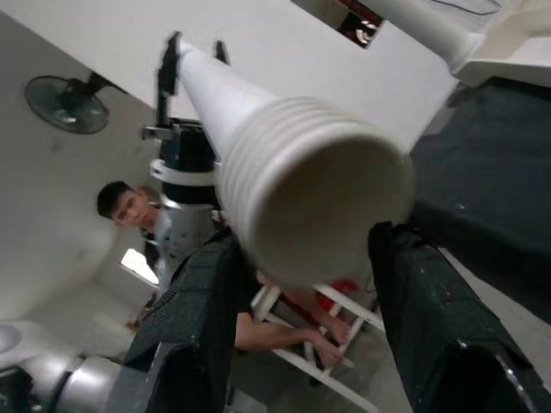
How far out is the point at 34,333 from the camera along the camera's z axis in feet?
1.03

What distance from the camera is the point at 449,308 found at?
2.46 inches

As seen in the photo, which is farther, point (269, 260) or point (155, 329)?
point (269, 260)

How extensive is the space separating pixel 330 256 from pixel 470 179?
315 mm

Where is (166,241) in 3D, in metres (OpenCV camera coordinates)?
(-0.099, 0.034, 0.310)

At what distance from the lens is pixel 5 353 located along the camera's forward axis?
0.945 feet

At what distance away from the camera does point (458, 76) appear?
0.48 m

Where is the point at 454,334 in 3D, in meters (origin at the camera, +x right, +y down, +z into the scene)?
(0.030, 0.022, 0.059)

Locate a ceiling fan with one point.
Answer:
(67, 102)

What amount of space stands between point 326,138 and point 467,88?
0.56m

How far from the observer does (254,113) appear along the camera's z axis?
100 mm

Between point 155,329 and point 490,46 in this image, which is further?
point 490,46

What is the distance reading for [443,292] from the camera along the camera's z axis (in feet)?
0.21

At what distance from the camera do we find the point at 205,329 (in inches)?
2.44

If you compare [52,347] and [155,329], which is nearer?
[155,329]

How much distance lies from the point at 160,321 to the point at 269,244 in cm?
3.7

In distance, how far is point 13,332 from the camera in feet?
1.01
